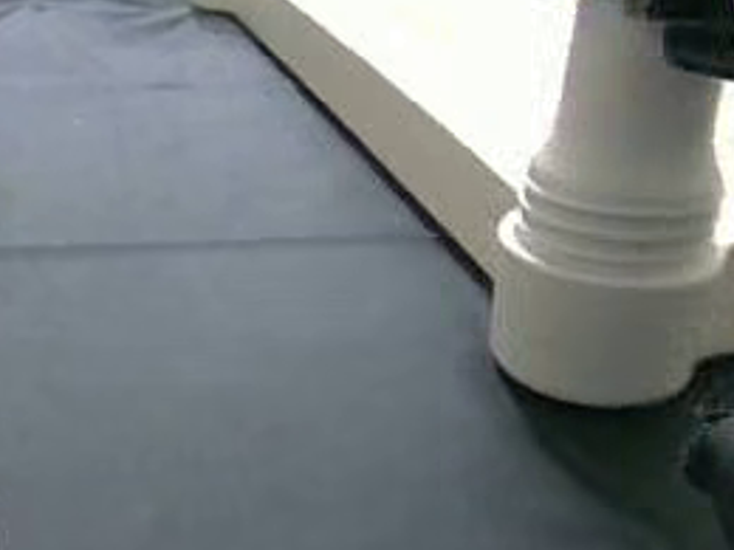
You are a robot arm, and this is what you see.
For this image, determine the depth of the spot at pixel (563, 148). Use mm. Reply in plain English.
From the viewpoint of this photo, the spot at pixel (563, 148) is 270 mm away.

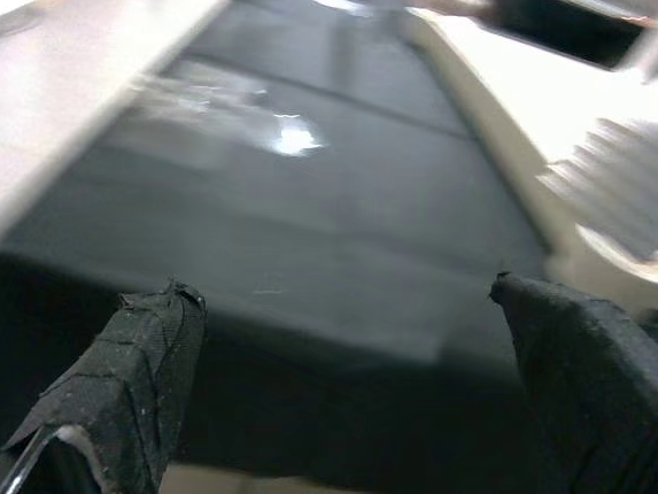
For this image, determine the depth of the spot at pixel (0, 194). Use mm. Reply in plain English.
From the viewpoint of this photo, the spot at pixel (0, 194) is 232 mm away.

